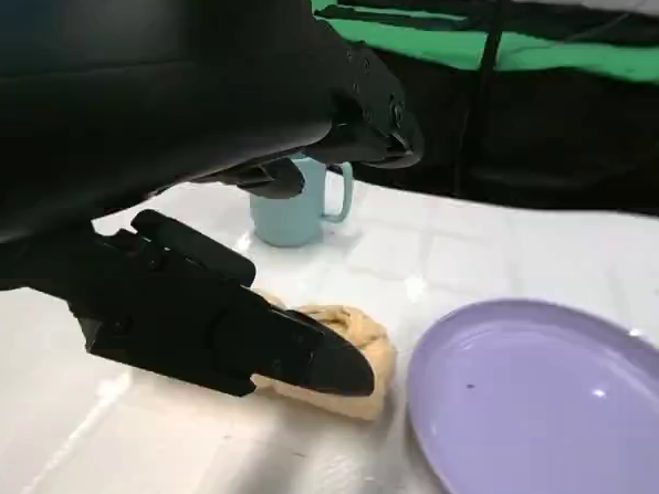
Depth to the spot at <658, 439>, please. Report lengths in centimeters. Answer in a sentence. The distance between the camera and the spot at <658, 439> comes out to 26.4 centimeters.
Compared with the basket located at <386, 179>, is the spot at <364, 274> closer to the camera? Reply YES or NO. I don't see the basket anywhere in the frame.
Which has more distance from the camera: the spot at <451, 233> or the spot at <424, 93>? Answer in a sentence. Of the spot at <424, 93> and the spot at <451, 233>, the one with the larger depth is the spot at <424, 93>.
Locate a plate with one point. <555, 409>
